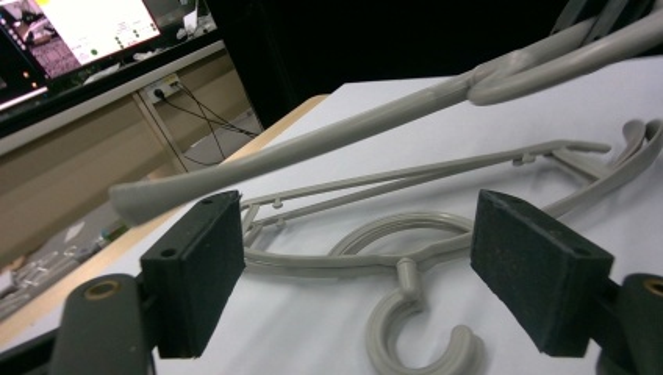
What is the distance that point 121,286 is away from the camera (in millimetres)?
65

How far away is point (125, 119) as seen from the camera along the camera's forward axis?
4.744 feet

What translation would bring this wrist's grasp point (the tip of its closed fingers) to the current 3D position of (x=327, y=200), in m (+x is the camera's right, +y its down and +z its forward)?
(-0.014, 0.007, 0.260)

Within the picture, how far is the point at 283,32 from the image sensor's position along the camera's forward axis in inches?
52.63

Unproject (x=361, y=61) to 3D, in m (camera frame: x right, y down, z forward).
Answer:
(0.106, -0.442, 1.187)

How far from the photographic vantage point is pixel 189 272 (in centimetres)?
7.0

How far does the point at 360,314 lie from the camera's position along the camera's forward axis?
0.243 meters

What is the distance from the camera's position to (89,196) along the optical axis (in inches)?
55.37

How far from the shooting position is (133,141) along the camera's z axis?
1487 millimetres

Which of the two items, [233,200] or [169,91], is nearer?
[233,200]

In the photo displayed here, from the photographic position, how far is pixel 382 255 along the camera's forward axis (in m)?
0.253

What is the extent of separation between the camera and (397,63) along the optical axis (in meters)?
1.097

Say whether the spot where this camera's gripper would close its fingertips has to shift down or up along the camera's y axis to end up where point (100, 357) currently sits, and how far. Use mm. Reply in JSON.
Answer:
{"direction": "down", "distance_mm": 17}

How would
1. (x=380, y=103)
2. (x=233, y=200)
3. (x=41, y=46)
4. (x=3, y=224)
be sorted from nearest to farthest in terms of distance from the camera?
(x=233, y=200) → (x=380, y=103) → (x=3, y=224) → (x=41, y=46)

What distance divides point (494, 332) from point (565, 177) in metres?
0.163

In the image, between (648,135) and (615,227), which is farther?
(648,135)

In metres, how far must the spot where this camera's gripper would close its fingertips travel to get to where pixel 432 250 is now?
0.149

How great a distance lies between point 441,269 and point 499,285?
0.557ft

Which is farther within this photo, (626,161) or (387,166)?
(387,166)

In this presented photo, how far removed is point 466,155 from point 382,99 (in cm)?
22.7

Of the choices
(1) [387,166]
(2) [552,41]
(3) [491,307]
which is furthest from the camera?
(1) [387,166]

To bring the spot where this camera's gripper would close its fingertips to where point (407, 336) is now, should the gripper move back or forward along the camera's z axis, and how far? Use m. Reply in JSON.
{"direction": "forward", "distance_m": 0.106}

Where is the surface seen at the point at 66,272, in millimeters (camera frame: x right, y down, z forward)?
(-1338, 429, 1696)

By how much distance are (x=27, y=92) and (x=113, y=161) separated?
52.4 centimetres

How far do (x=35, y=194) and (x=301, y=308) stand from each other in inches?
58.89

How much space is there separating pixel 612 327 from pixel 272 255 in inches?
9.87

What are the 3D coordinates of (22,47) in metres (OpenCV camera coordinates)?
(-1.329, -0.603, 1.451)
